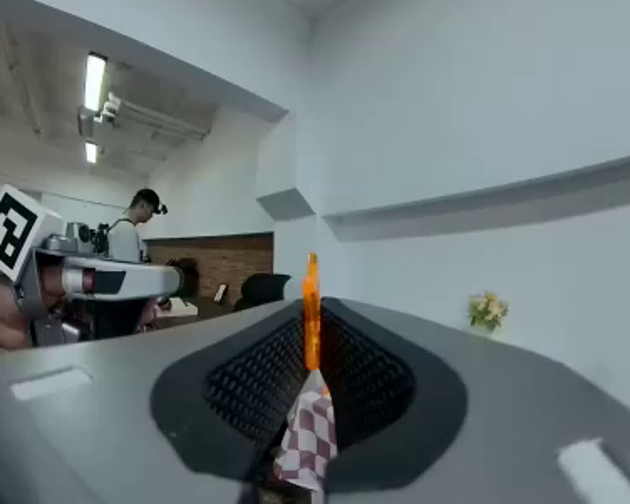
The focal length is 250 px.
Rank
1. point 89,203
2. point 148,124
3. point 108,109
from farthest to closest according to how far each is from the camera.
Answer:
point 89,203 > point 148,124 > point 108,109

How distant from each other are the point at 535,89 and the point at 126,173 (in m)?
7.379

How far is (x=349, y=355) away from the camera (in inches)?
3.91

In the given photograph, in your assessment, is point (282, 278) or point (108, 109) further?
point (108, 109)

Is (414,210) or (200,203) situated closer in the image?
(414,210)

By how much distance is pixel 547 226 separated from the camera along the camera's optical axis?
811mm

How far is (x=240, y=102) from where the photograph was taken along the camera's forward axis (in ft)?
4.425

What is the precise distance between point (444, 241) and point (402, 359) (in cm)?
120.6

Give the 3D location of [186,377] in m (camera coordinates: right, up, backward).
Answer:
(-0.033, -0.035, -0.064)

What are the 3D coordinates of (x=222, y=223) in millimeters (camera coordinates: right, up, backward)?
(-933, 258, -2477)

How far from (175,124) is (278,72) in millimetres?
2262

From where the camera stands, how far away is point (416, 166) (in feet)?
3.427

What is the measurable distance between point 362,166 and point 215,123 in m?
2.577

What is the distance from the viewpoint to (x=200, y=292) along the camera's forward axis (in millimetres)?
3139

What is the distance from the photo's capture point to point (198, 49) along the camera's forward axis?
3.224 feet

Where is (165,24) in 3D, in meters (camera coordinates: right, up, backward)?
(-0.796, 1.085, -0.832)

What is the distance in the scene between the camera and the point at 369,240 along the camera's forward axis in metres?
1.425

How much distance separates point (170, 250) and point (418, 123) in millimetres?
4454

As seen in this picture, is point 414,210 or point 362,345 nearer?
point 362,345

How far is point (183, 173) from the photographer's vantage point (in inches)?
141.74

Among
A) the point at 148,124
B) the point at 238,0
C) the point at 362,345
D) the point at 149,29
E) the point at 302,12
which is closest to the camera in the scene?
the point at 362,345

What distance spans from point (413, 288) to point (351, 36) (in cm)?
163.7

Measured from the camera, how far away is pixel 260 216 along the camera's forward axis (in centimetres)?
199.7
